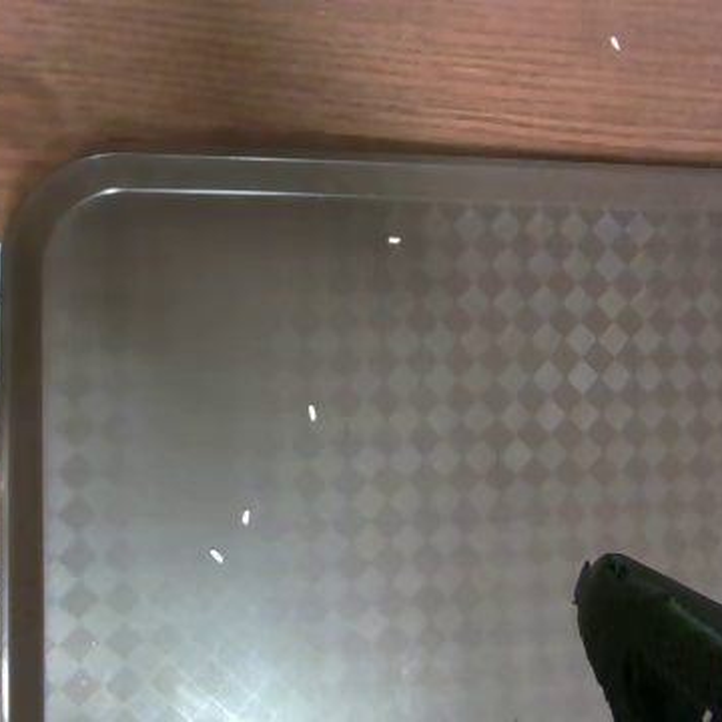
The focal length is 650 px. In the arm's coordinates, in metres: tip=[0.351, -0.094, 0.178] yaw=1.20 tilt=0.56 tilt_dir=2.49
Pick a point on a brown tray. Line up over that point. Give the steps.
Brown tray: pixel (570, 339)
Spot straight below the gripper: (187, 474)
Error right in the image ~ 0.178 m
Error up in the image ~ 0.063 m
Image right, in the arm's axes = (cos(yaw), sin(yaw)) = (cos(1.20), sin(1.20)) = (0.362, 0.932)
Image up, in the arm's axes = (-sin(yaw), cos(yaw)) = (-0.932, 0.362)
Move = error right * image right + error up * image up = 0.178 * (0.362, 0.932) + 0.063 * (-0.932, 0.362) = (0.006, 0.189) m
New position = tip + move = (0.351, -0.094) + (0.006, 0.189) = (0.357, 0.095) m
Distance to move = sqrt(0.006**2 + 0.189**2) = 0.189 m
Lined up already (within 0.02 m)? 0.189 >= 0.02, so no
